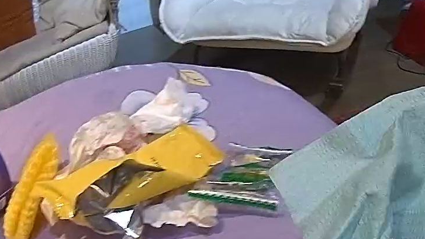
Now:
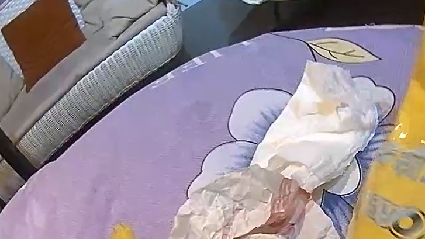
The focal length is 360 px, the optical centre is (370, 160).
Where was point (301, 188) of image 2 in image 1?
[141, 132]
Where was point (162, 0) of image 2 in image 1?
[107, 19]
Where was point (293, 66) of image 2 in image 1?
[166, 81]
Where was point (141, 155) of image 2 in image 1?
[68, 112]
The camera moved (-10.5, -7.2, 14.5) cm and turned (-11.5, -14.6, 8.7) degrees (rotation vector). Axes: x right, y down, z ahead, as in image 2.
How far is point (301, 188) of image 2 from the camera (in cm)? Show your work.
Same point in image 1: (141, 132)
Lens distortion: too large to triangulate
Depth by eye ≈ 16.6 cm
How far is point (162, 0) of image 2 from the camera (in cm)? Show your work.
Same point in image 1: (107, 19)
Lens distortion: too large to triangulate
Depth by eye ≈ 95.1 cm
